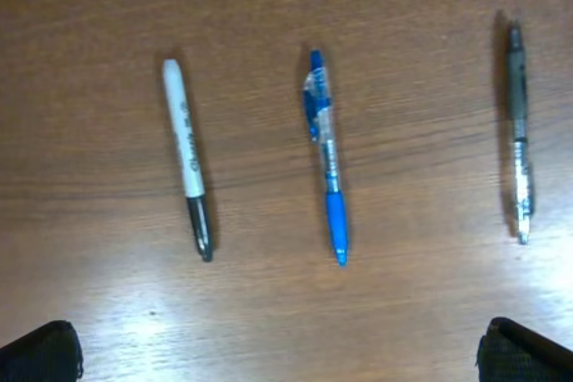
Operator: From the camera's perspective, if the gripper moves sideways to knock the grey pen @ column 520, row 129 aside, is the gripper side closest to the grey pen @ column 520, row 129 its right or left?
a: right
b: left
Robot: a
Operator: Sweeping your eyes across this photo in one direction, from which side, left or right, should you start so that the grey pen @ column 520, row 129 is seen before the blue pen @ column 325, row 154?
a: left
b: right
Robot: b
